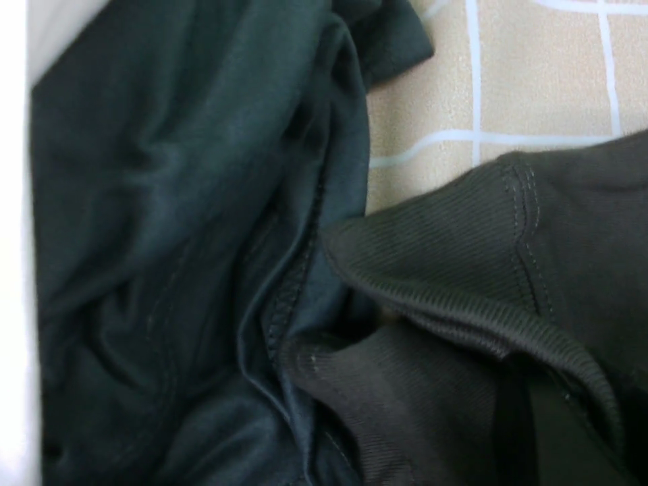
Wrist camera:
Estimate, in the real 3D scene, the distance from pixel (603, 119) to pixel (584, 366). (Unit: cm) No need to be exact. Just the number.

8

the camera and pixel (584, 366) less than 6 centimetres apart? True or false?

False

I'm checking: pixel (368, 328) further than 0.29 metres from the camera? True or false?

False

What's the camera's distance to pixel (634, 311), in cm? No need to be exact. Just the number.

16

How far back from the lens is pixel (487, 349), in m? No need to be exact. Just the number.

0.11

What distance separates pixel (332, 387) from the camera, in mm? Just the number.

127

